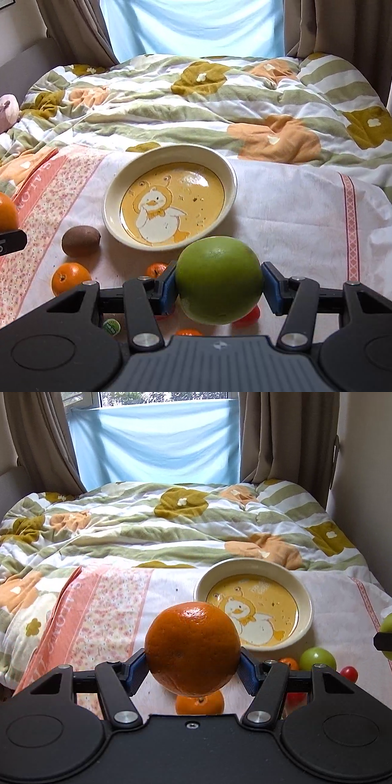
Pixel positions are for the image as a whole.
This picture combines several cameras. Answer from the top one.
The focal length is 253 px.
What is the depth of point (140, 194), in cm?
38.8
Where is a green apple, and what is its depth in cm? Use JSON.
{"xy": [220, 285], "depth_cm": 11.0}
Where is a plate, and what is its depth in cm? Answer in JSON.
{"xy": [231, 175], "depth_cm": 35.2}
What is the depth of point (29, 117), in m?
0.905
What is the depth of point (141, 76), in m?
1.122
